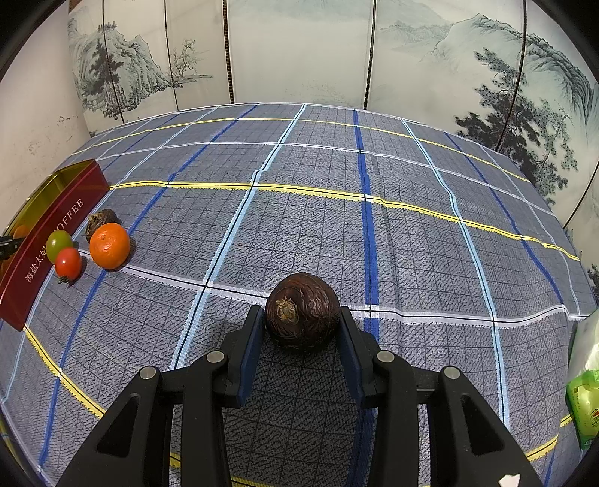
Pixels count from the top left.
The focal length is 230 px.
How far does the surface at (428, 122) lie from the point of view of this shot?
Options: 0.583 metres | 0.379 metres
0.583 metres
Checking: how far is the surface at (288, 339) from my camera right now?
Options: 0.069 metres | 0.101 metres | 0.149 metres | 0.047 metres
0.101 metres
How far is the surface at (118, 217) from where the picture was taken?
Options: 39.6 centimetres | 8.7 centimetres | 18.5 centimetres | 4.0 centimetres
18.5 centimetres
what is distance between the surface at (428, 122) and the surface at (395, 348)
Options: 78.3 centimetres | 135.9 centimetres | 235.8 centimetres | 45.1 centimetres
78.3 centimetres
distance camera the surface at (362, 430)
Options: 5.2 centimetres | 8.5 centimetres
8.5 centimetres
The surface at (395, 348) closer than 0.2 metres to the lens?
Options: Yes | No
Yes
